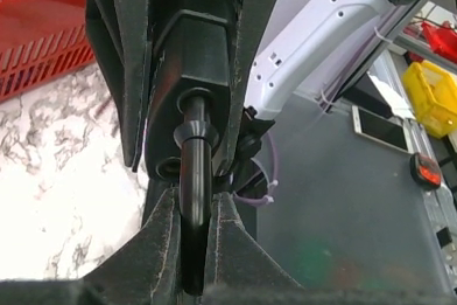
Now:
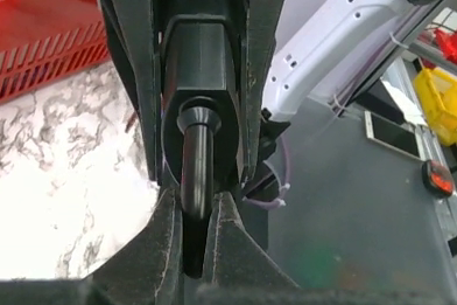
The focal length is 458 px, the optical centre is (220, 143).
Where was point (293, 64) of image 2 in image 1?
[277, 63]
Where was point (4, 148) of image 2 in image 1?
out of view
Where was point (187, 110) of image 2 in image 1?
moved
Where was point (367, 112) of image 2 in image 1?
[355, 107]
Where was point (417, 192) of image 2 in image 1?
[406, 185]
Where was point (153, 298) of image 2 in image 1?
on the gripper
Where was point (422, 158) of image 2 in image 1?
[410, 151]
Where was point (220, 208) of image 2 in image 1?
on the gripper
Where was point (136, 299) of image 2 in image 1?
on the gripper
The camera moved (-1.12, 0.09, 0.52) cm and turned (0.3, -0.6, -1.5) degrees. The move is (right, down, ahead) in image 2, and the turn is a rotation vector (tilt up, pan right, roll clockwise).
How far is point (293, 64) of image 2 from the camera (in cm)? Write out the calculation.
In image 1: (277, 63)
Lens distortion: small
With the camera's turn undone = (277, 63) rotated by (-0.3, 0.6, 1.5) degrees = (284, 67)
Parallax in x = 284 - 293 = -9 px, too small to triangulate
Depth ≈ 51.9 cm
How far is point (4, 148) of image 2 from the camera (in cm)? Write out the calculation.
In image 1: out of view, so can't triangulate
Depth ≈ 52.5 cm
